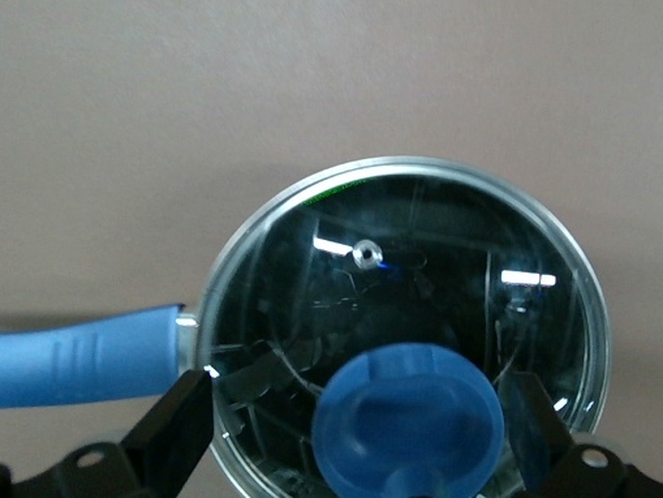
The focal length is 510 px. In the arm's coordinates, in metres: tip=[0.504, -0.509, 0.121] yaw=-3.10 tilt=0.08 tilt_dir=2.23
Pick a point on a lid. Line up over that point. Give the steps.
Lid: pixel (378, 253)
Going straight down, the gripper lands at: (363, 381)
Error right in the image ≈ 0.006 m
Error up in the image ≈ 0.031 m
Image right, in the arm's axes = (cos(yaw), sin(yaw)) = (cos(-3.10), sin(-3.10)) = (-0.999, -0.042)
Image up, in the arm's axes = (-sin(yaw), cos(yaw)) = (0.042, -0.999)
Move = error right × image right + error up × image up = 0.006 × (-0.999, -0.042) + 0.031 × (0.042, -0.999) = (-0.005, -0.031) m
New position = tip + move = (0.504, -0.509) + (-0.005, -0.031) = (0.499, -0.540) m
Distance to move = √((-0.005)² + (-0.031)²) = 0.031 m
Lined up before moving (within 0.02 m)? 0.031 ≥ 0.02, so no
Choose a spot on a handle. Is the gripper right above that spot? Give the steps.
Handle: pixel (117, 357)
Going straight down, the gripper lands at: (363, 381)
Error right in the image ≈ -0.104 m
Error up in the image ≈ -0.012 m, ignoring height (the point only appears above the landing spot because of the viewpoint)
Image right, in the arm's axes = (cos(yaw), sin(yaw)) = (cos(-3.10), sin(-3.10)) = (-0.999, -0.042)
Image up, in the arm's axes = (-sin(yaw), cos(yaw)) = (0.042, -0.999)
Move = error right × image right + error up × image up = -0.104 × (-0.999, -0.042) + (-0.012) × (0.042, -0.999) = (0.103, 0.016) m
New position = tip + move = (0.504, -0.509) + (0.103, 0.016) = (0.607, -0.493) m
Distance to move = √(0.103² + 0.016²) = 0.104 m
Lined up (within 0.02 m)? 0.104 ≥ 0.02, so no
